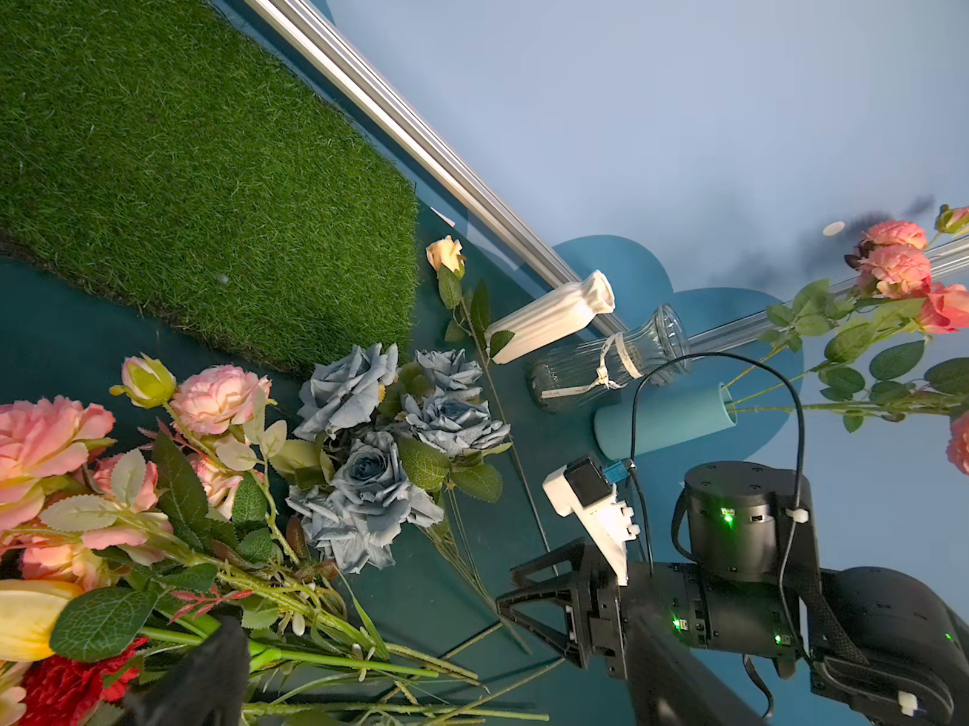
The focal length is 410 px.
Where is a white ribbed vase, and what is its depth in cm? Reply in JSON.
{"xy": [564, 311], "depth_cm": 51.1}
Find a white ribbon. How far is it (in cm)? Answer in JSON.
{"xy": [616, 339], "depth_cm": 57.0}
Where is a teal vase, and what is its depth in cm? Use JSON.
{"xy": [681, 412], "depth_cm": 66.6}
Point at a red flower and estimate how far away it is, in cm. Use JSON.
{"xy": [63, 684], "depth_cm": 19.4}
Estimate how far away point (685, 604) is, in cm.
28.2
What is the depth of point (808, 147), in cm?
51.5
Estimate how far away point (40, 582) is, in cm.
19.3
